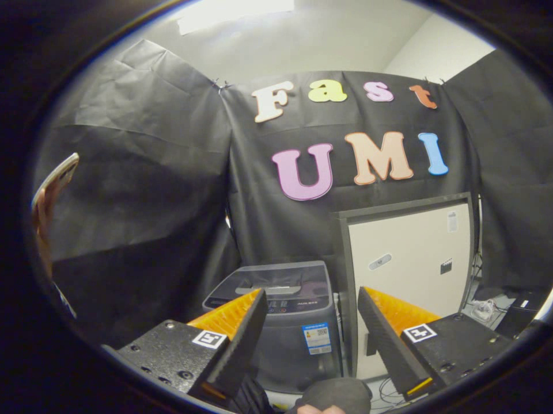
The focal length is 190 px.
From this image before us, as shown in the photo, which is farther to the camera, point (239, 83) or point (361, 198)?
point (239, 83)

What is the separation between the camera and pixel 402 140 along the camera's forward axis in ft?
2.079

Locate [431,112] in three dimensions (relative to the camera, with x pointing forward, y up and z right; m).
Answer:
(0.617, 0.606, 0.769)

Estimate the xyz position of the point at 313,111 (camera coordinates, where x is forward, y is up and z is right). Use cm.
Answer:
(72.6, 49.0, 13.9)

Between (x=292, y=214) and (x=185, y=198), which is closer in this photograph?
(x=185, y=198)

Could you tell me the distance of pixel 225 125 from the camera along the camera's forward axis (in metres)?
0.781

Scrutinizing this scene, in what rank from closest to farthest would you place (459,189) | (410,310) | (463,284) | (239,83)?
(410,310)
(463,284)
(459,189)
(239,83)

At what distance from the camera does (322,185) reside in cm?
71.0

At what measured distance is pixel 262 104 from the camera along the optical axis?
0.761 meters

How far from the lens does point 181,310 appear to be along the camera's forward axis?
19.27 inches

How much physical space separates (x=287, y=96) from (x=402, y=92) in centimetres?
61.4

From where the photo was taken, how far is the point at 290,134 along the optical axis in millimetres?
740

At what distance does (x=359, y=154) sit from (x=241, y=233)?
0.600 metres

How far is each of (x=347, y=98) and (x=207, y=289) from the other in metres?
1.103

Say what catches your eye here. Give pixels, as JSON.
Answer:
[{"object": "washing machine", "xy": [279, 322]}]

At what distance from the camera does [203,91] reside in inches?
29.89

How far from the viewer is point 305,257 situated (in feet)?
2.347

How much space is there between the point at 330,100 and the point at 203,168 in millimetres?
652
